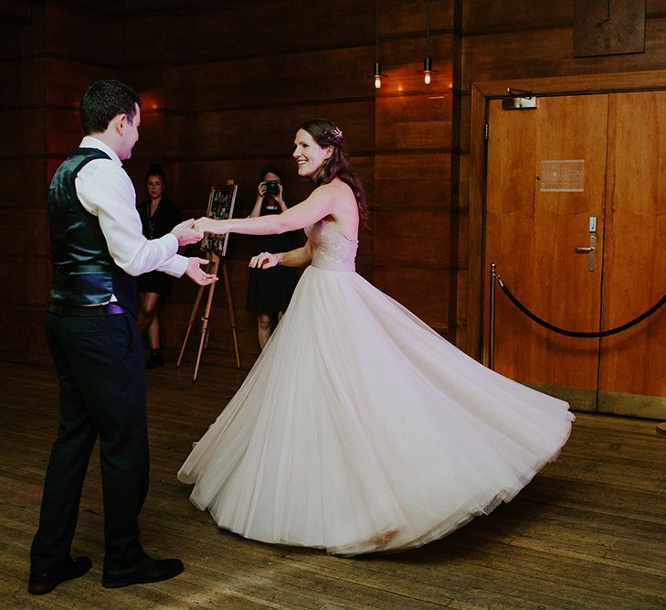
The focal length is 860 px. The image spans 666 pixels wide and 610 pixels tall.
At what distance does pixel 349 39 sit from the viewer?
22.5ft

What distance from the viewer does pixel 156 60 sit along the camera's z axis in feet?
25.7

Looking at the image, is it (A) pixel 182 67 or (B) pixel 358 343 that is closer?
(B) pixel 358 343

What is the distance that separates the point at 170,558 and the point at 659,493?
243 centimetres

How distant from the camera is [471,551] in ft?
11.5

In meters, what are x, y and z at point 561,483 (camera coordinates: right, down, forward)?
(1.18, 0.92, 4.43)

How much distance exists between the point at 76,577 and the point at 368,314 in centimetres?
156

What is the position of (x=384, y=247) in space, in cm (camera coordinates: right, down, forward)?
(39, -44, 662)

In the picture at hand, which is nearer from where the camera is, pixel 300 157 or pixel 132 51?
pixel 300 157

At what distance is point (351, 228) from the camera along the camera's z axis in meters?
3.84

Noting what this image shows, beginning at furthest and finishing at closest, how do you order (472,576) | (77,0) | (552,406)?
(77,0), (552,406), (472,576)

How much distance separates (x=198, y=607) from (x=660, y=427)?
357 centimetres

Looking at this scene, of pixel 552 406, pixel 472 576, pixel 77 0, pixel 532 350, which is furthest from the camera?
pixel 77 0

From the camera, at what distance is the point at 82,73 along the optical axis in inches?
306

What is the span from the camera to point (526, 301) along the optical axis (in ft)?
20.4

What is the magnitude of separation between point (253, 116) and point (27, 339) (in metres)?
2.90

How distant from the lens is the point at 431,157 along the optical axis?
250 inches

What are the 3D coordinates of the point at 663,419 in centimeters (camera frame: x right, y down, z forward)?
(223, 77, 581)

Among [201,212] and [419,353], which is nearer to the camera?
[419,353]

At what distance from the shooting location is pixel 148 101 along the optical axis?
311 inches

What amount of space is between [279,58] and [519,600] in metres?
5.36

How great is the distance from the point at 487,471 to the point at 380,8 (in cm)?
429

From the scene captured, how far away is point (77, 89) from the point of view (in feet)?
25.3
